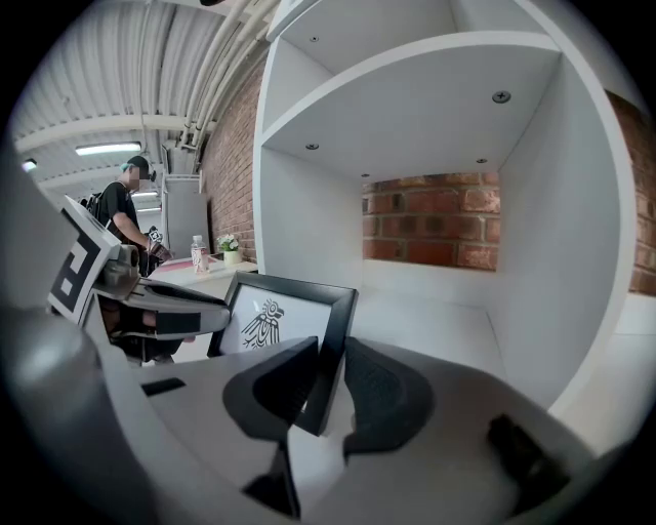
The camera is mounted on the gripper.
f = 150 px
[INFO] estimated depth of point (196, 192): 195 centimeters
[INFO] estimated depth of point (444, 225): 29 centimeters
[INFO] estimated depth of point (328, 257): 25 centimeters
[INFO] estimated depth of point (289, 137): 13 centimeters
[INFO] estimated depth of point (325, 125): 12 centimeters
[INFO] estimated depth of point (384, 305): 26 centimeters
